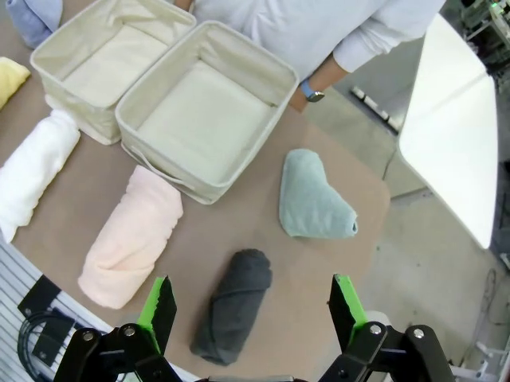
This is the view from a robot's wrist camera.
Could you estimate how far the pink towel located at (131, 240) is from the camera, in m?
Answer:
0.421
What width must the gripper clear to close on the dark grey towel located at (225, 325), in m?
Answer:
0.082
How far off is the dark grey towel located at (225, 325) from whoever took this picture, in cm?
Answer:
44.0
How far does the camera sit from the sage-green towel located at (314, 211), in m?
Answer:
0.475
